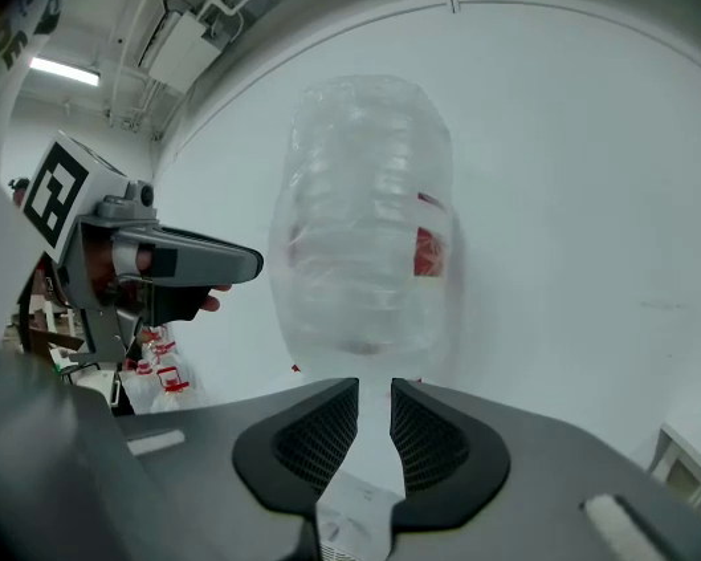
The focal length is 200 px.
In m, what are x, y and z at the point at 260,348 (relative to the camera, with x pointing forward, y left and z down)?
(0.684, 0.328, 0.243)

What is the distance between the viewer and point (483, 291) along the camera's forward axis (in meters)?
0.338

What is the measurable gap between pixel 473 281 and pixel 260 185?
29.29 inches

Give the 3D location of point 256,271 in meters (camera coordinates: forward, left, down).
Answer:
(0.159, 0.078, -0.008)

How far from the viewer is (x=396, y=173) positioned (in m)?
0.191

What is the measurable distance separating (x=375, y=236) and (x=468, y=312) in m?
0.274

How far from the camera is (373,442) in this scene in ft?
1.305

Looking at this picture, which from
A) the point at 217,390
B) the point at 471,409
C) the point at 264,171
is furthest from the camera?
the point at 217,390

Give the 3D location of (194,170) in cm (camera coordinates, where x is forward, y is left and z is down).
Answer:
(105.6, 104.2, -71.6)

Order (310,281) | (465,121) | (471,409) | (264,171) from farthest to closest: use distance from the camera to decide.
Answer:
(264,171), (465,121), (310,281), (471,409)

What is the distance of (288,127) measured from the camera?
0.606 m

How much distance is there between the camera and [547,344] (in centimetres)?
27.1

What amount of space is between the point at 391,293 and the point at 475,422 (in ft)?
0.510

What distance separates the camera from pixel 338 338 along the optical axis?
0.232m

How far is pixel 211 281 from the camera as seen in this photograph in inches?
5.37

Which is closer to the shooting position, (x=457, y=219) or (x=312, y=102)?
(x=312, y=102)

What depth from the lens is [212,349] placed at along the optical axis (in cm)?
90.7

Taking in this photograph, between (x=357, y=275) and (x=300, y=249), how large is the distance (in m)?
0.083

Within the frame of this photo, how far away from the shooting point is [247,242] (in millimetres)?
697

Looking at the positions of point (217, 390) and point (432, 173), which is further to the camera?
point (217, 390)

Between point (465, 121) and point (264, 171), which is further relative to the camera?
point (264, 171)

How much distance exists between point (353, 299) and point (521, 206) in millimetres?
370

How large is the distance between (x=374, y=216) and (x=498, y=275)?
289 millimetres
